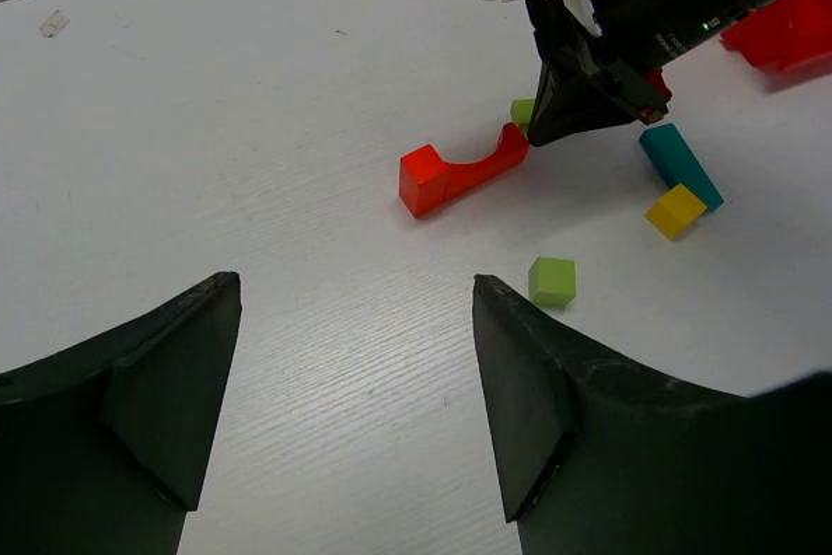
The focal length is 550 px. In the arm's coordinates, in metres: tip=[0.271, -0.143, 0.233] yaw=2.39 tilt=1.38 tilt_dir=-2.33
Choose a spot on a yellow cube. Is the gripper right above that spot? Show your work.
Yellow cube: at (674, 212)
Spot straight below the gripper: (360, 418)
Error right in the image: about 0.222 m
Error up in the image: about 0.136 m
Image right, in the arm's axes = (cos(yaw), sin(yaw)) = (cos(2.39), sin(2.39)) = (-0.731, 0.683)
Image up, in the arm's axes = (-sin(yaw), cos(yaw)) = (-0.683, -0.731)
Move = error right * image right + error up * image up = 0.222 * (-0.731, 0.683) + 0.136 * (-0.683, -0.731) = (-0.255, 0.052) m
Target = tip + move = (0.271, -0.143) + (-0.255, 0.052) = (0.016, -0.091) m
Distance to move = sqrt((-0.255)^2 + 0.052^2) = 0.260 m
Lined up (within 0.02 m)? 0.260 >= 0.02, so no
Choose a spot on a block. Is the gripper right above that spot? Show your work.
Block: at (553, 275)
Spot straight below the gripper: (360, 418)
Error right in the image: about 0.127 m
Error up in the image: about 0.087 m
Image right, in the arm's axes = (cos(yaw), sin(yaw)) = (cos(2.39), sin(2.39)) = (-0.731, 0.683)
Image up, in the arm's axes = (-sin(yaw), cos(yaw)) = (-0.683, -0.731)
Move = error right * image right + error up * image up = 0.127 * (-0.731, 0.683) + 0.087 * (-0.683, -0.731) = (-0.152, 0.023) m
Target = tip + move = (0.271, -0.143) + (-0.152, 0.023) = (0.119, -0.120) m
Distance to move = sqrt((-0.152)^2 + 0.023^2) = 0.154 m
Lined up (within 0.02 m)? 0.154 >= 0.02, so no
